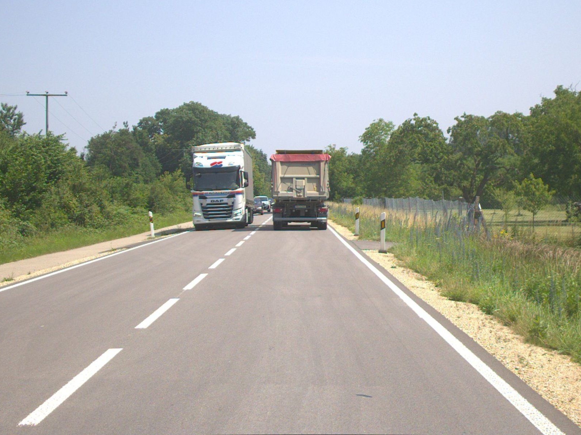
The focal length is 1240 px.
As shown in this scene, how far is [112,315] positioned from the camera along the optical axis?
16049 millimetres

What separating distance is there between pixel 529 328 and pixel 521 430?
675 centimetres

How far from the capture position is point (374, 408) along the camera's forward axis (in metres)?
8.93

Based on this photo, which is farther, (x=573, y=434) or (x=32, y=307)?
(x=32, y=307)

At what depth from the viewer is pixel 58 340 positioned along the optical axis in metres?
13.4

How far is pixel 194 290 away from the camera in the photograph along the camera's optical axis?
20043mm

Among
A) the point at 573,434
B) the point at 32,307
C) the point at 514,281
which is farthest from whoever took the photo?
the point at 514,281

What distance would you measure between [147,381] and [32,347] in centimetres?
282

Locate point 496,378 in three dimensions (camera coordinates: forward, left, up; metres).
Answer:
(10.45, -1.73, -1.35)

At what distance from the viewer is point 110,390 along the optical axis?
9.76 meters

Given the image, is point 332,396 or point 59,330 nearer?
point 332,396

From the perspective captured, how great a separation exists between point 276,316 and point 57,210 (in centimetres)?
3572

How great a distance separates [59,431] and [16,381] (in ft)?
8.31

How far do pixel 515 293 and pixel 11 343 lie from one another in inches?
329

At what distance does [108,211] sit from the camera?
195 ft

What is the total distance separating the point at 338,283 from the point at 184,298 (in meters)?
4.27

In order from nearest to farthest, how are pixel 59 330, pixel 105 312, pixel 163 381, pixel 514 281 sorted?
pixel 163 381 < pixel 59 330 < pixel 105 312 < pixel 514 281

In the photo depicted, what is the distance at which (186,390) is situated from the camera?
9.93 meters

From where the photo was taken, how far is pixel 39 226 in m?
47.3

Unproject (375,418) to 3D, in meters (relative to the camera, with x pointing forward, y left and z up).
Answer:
(8.66, -0.59, -1.39)

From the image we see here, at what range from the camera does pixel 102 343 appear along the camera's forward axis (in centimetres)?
1291

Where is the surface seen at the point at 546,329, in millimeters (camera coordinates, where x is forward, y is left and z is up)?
(13581, -2798, -1221)

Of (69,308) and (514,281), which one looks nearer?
(69,308)
